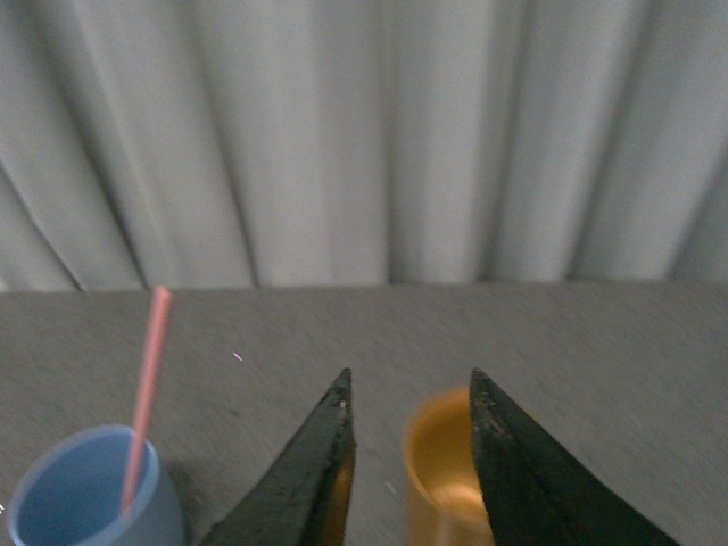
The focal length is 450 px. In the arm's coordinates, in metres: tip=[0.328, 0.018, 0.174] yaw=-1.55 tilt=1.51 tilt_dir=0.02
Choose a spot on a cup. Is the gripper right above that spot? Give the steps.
Cup: pixel (97, 489)
Where the gripper would land: below the picture
Error right in the picture ≈ -0.196 m
Error up in the picture ≈ 0.097 m
Picture right, in the arm's axes = (cos(yaw), sin(yaw)) = (cos(-1.55), sin(-1.55)) = (0.021, -1.000)
Picture up, in the arm's axes = (-sin(yaw), cos(yaw)) = (1.000, 0.021)
Move = error right × picture right + error up × picture up = -0.196 × (0.021, -1.000) + 0.097 × (1.000, 0.021) = (0.093, 0.198) m
Target = tip + move = (0.328, 0.018) + (0.093, 0.198) = (0.421, 0.216) m
Distance to move = √(0.093² + 0.198²) = 0.219 m
Lined up (within 0.02 m)? 0.219 ≥ 0.02, so no
